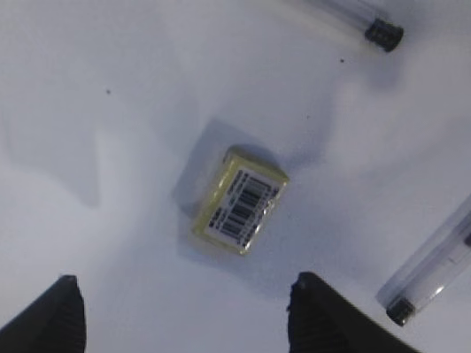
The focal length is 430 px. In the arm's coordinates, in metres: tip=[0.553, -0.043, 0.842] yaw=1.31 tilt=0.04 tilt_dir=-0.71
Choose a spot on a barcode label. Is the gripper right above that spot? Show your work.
Barcode label: at (241, 211)
Spot straight below the gripper: (185, 211)
Gap right in the picture ≈ 0.019 m
Gap up in the picture ≈ 0.006 m
Picture right, in the arm's axes = (cos(yaw), sin(yaw)) = (cos(1.31), sin(1.31)) = (0.258, 0.966)
Picture up, in the arm's axes = (-sin(yaw), cos(yaw)) = (-0.966, 0.258)
Move = gap right * picture right + gap up * picture up = 0.019 * (0.258, 0.966) + 0.006 * (-0.966, 0.258) = (-0.001, 0.020) m
New position = tip + move = (0.553, -0.043) + (-0.001, 0.020) = (0.552, -0.023) m
Length of the move = sqrt((-0.001)^2 + 0.020^2) = 0.02002 m
Lined up (within 0.02 m)? 0.02002 >= 0.02, so no
